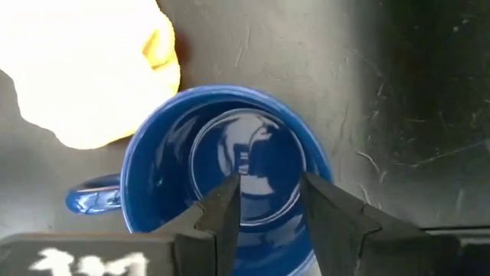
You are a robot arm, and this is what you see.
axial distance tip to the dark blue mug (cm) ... 7
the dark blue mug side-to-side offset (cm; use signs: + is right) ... -3
